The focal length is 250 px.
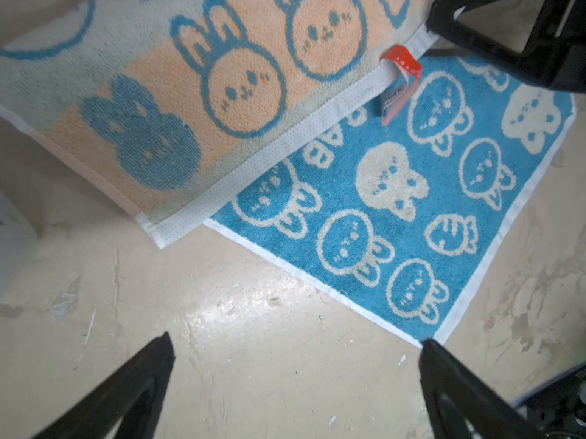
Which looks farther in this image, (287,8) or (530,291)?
(530,291)

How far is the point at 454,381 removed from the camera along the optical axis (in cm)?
7.5

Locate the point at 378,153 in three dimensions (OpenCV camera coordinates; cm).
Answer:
(6.7, -4.9, 19.6)

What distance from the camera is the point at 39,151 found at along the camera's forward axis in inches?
5.64

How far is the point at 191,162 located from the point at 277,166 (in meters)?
0.056

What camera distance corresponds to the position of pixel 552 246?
0.267 m

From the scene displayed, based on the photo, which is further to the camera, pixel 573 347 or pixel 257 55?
pixel 573 347

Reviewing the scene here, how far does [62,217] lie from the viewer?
152 mm

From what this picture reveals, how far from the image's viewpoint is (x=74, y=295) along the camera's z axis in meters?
0.161

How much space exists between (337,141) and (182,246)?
0.425ft

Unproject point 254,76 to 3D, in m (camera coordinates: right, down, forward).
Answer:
(-0.025, -0.088, 0.164)

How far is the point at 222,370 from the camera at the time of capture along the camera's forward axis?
0.638 ft

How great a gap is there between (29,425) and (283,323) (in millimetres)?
168

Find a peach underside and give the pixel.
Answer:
[221, 88]

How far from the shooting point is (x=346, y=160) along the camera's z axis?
0.625ft

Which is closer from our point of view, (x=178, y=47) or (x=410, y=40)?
(x=178, y=47)

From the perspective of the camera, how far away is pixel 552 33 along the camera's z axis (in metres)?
0.138

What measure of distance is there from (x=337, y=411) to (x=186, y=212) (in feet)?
0.672
